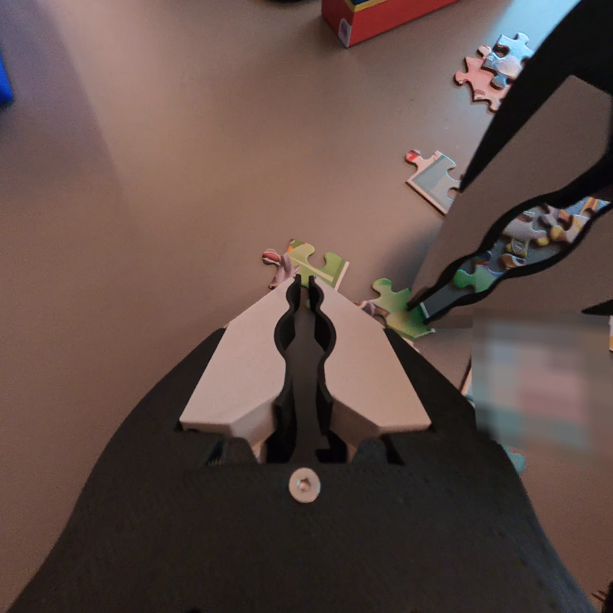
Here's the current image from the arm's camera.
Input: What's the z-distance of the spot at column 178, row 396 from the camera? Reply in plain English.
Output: Estimated at 70 mm.
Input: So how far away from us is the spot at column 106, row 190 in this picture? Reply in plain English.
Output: Looks like 164 mm.
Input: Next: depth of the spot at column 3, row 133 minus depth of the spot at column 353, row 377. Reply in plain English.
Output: 94 mm farther.
